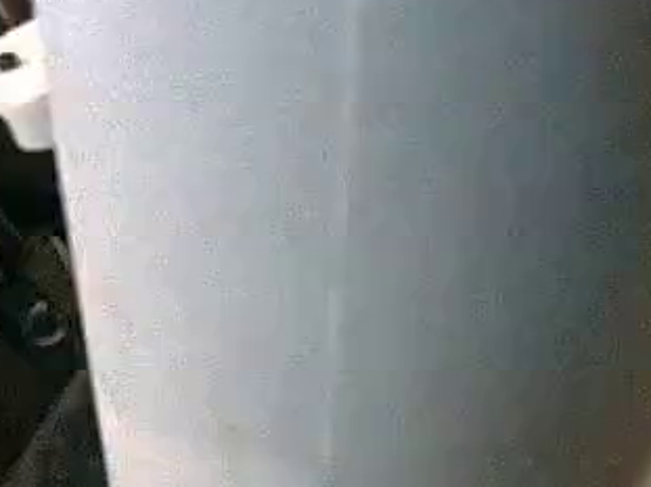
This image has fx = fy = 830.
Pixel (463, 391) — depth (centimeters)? 4.9 cm.
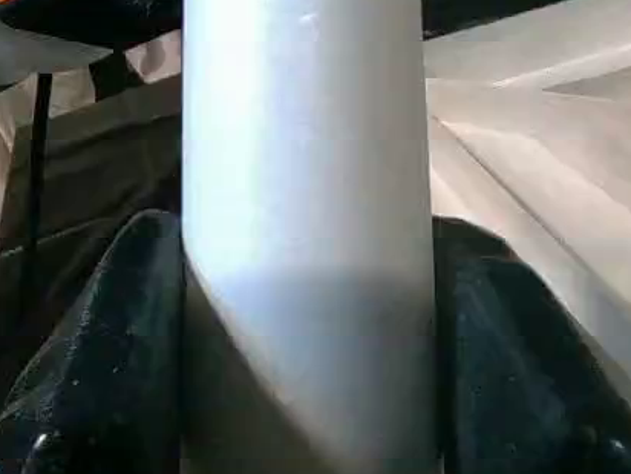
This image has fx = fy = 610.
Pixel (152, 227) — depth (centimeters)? 9.0 cm.
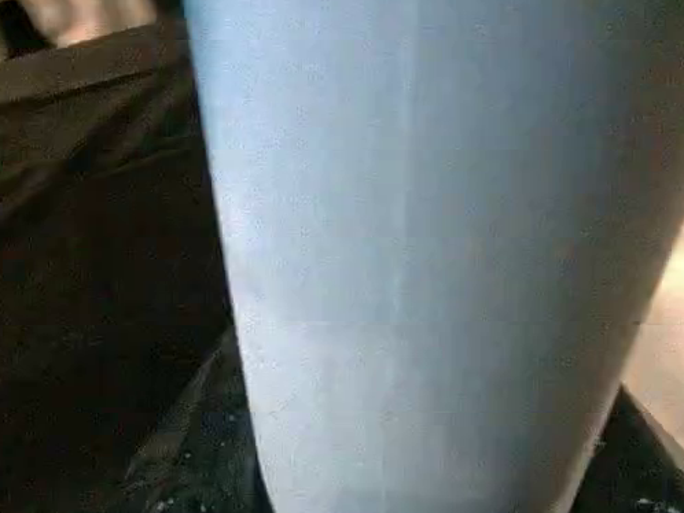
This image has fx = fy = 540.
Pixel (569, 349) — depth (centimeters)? 5.1 cm.
